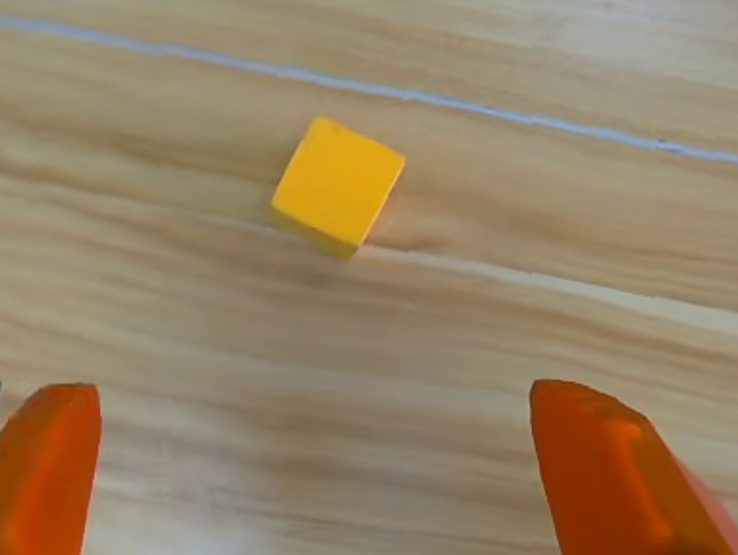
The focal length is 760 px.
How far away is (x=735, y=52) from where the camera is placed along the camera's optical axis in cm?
35.7

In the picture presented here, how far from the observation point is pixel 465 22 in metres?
0.344

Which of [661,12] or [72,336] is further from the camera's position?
[661,12]

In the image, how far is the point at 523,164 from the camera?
34.1 cm

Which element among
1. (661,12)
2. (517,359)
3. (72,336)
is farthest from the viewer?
(661,12)

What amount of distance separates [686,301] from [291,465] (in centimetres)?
18.5

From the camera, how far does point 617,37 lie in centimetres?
35.1

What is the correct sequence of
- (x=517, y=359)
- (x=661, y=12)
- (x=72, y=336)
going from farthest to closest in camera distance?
(x=661, y=12) → (x=517, y=359) → (x=72, y=336)

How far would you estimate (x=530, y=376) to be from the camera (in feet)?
1.087

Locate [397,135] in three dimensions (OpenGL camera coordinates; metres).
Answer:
(0.012, 0.060, -0.336)

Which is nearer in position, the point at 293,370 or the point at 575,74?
the point at 293,370

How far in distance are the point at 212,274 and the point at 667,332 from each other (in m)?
0.198

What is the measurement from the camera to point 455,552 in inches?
12.55

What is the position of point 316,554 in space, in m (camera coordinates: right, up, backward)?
(-0.022, -0.118, -0.312)

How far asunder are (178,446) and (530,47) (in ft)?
0.750

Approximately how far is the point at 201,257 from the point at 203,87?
73 millimetres

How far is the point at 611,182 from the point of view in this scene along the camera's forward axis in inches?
13.56

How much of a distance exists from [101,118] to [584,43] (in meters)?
0.211

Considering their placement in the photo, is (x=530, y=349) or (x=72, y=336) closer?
(x=72, y=336)

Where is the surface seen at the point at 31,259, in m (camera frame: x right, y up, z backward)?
(-0.144, 0.008, -0.312)

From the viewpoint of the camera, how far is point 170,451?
31.0 cm

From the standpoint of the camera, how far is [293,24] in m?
0.336
